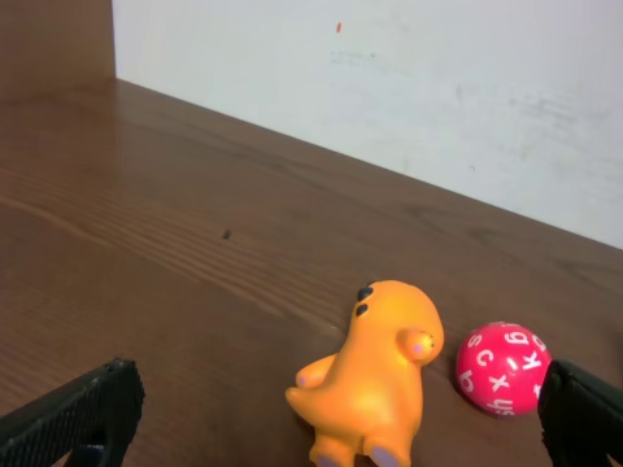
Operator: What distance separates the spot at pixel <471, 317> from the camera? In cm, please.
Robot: 38.2 centimeters
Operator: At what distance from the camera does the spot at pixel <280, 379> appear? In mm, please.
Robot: 291 millimeters
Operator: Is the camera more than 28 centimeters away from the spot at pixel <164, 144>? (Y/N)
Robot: Y
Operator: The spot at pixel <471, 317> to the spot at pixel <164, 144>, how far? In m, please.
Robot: 0.419 meters
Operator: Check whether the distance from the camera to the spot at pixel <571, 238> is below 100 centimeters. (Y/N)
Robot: Y
